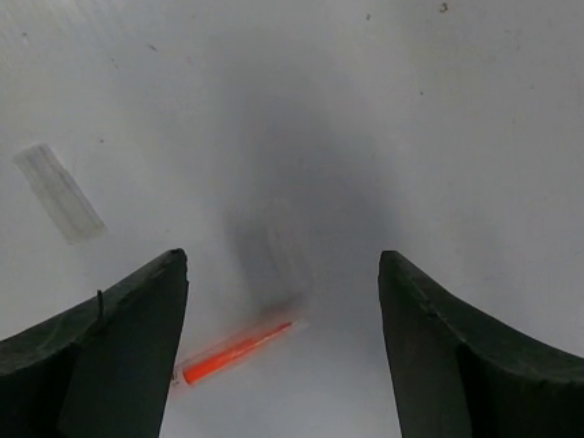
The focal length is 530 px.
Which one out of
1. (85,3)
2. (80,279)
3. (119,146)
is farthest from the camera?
(80,279)

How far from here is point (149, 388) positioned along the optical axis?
114mm

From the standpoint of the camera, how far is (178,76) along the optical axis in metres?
0.159

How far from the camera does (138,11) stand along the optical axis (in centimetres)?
14.9

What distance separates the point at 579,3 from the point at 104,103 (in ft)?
0.485

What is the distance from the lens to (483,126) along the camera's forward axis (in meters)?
0.172

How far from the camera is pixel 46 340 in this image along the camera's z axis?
0.280 feet

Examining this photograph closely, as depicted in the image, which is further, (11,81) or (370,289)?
(370,289)

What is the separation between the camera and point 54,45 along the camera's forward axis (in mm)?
152

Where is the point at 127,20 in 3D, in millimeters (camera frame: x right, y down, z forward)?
(-47, -57, 150)

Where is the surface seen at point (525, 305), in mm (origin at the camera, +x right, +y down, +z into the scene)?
(91, 34, 207)

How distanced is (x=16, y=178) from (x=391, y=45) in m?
0.126

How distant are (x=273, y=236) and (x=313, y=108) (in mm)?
47

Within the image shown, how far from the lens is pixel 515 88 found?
0.547 feet

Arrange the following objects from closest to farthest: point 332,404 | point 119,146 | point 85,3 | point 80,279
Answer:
point 85,3 < point 119,146 < point 80,279 < point 332,404

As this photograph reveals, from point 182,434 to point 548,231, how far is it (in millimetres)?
167

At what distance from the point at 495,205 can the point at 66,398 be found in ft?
0.506

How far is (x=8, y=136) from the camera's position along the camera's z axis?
0.537 feet

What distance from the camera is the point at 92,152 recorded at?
168 millimetres

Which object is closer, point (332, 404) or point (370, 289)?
point (370, 289)

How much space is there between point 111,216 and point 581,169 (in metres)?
0.162

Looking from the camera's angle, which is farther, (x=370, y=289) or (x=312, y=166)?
(x=370, y=289)

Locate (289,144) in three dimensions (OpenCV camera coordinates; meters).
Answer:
(-0.001, -0.024, 0.171)
